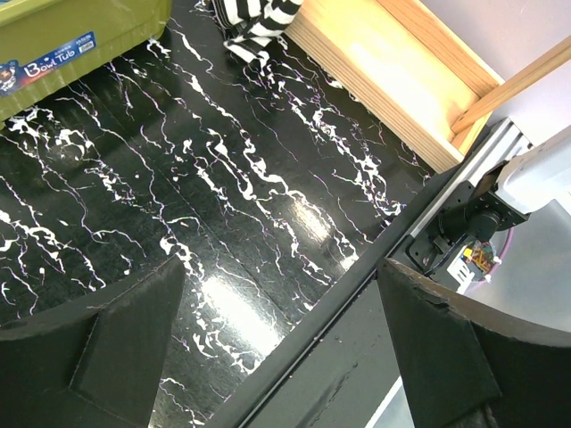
remaining end effector advance to the green plastic basket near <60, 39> (inches): 12.0
TCP approach distance the sticker near <14, 76> (inches): 10.5
sideways alignment to the sticker near <14, 76> (inches; use signs: + is right): -11.4
sideways alignment to the green plastic basket (inches; positive means right): -9.6
